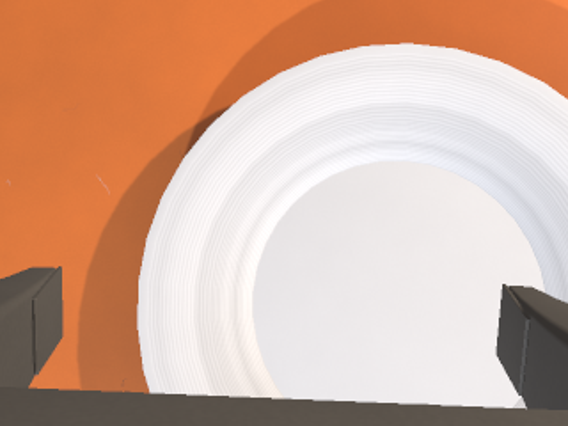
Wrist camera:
[INFO] true distance the plate at (391, 233) to point (276, 316): 0.047 meters
[INFO] viewer distance to point (384, 121): 0.267 meters
[INFO] farther object (point (48, 217) | point (526, 180)): point (48, 217)
[INFO] range to point (300, 231): 0.276 meters
[INFO] spatial distance point (300, 231) to point (48, 217): 0.095 meters
[INFO] point (199, 167) depth: 0.274 meters
